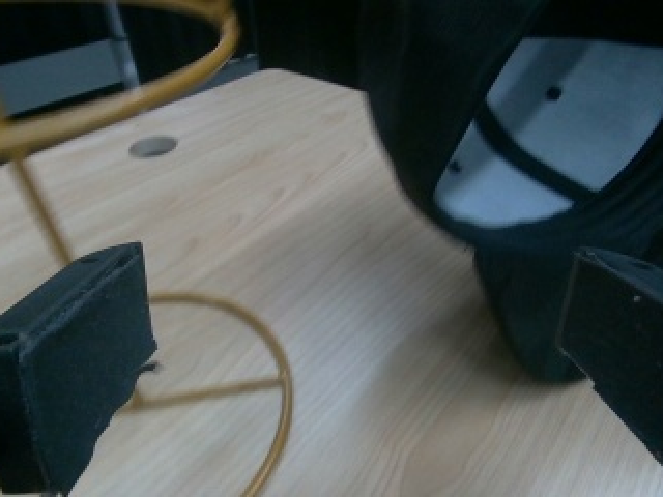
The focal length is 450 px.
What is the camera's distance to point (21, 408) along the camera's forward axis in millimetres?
59

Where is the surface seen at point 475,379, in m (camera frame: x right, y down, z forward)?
(0.077, 0.070, 0.243)

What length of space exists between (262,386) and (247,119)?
35.8 cm

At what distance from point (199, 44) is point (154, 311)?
2388mm

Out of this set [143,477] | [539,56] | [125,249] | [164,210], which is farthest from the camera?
[164,210]

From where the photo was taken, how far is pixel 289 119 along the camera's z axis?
511 mm

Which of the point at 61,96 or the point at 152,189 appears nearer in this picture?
the point at 152,189

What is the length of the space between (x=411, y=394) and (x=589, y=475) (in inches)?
3.33

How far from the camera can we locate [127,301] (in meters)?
0.083

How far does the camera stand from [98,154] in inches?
17.83

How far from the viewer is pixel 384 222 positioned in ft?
1.163

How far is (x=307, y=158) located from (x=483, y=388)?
0.906ft

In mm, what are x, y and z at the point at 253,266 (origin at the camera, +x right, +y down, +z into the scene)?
(-55, 13, 317)

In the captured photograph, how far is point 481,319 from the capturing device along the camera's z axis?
0.909 ft

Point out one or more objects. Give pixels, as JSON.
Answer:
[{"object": "cap", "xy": [601, 135]}, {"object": "stand", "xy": [63, 114]}]

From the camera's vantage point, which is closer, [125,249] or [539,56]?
[125,249]

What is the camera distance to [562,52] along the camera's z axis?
0.224 m

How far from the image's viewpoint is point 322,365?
0.251 meters
